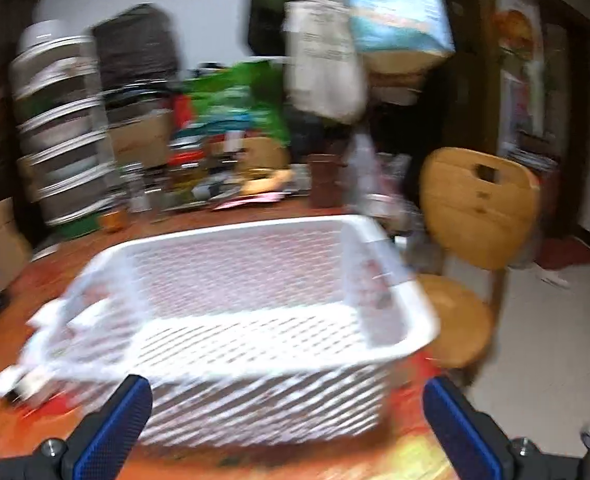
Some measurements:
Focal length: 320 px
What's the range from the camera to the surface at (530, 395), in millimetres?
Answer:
939 mm, roughly.
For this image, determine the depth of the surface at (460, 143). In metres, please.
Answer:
2.102 m or so.
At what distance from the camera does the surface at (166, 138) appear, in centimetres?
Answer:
That's 116.2 cm.
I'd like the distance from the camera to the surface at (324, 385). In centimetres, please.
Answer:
Somewhere near 18.6 cm.
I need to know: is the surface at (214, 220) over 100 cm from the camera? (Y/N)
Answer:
N
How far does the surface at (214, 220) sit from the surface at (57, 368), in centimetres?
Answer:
Approximately 58.7 cm.
